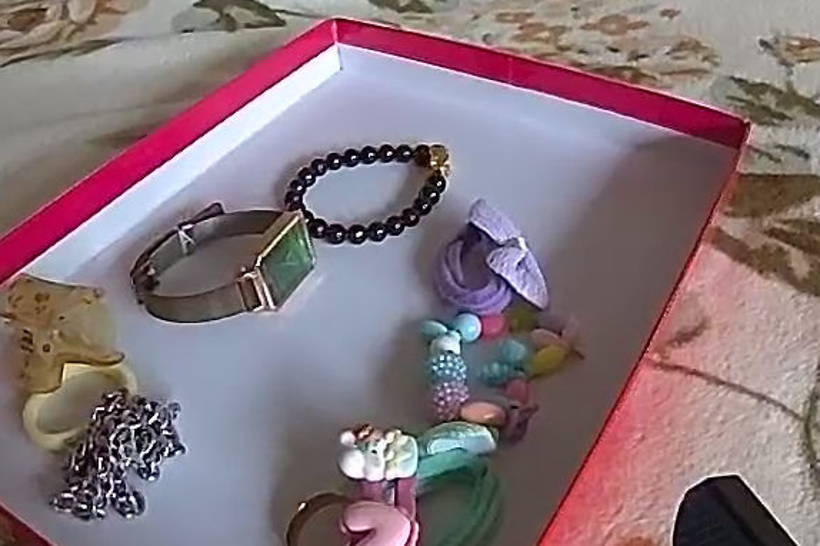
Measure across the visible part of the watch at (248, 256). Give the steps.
Actual span ≈ 6.9 cm
Opposite edges: (131, 274), (315, 247)
Span in the image = sqrt((315 - 131)^2 + (274 - 247)^2) = 186 px
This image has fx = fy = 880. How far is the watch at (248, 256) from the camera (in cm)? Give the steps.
Depth = focal length * actual span / span in the image = 880 * 6.9 / 186 = 32.6 cm
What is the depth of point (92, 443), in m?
0.253
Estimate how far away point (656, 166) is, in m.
0.349
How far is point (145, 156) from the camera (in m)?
0.356
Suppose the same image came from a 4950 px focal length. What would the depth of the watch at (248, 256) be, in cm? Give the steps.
Depth = focal length * actual span / span in the image = 4950 * 6.9 / 186 = 183.6 cm
